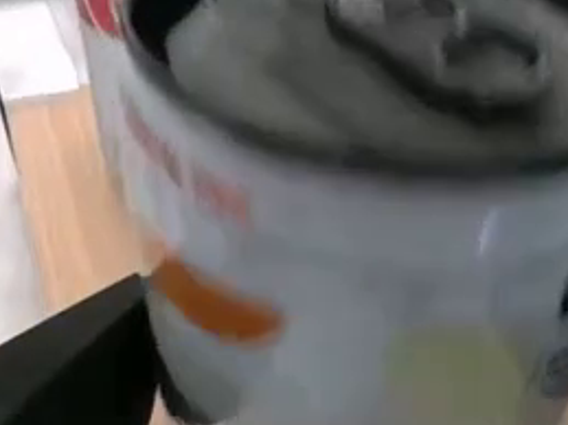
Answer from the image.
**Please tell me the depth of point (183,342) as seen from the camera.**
7.3 centimeters.

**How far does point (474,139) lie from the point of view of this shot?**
6.2 centimeters.

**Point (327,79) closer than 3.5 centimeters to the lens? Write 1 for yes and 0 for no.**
0

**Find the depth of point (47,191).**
28.7 centimeters.

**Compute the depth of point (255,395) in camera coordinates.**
7.0 centimeters.

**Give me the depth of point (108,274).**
25.3 centimeters.

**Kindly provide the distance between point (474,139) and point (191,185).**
2.5 centimeters.

